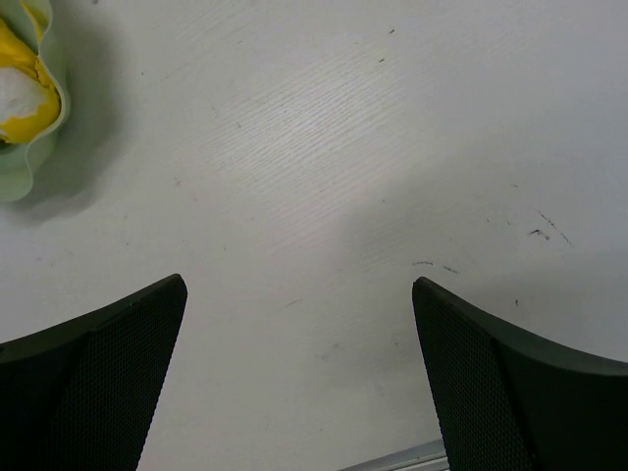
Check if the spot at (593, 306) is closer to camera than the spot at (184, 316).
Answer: yep
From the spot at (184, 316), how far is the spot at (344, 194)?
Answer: 18.9 cm
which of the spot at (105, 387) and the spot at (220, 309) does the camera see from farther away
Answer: the spot at (220, 309)
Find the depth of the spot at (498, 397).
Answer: 8.1 cm
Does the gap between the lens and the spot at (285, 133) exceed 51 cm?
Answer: nope
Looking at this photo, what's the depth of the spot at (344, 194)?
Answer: 31.3 cm
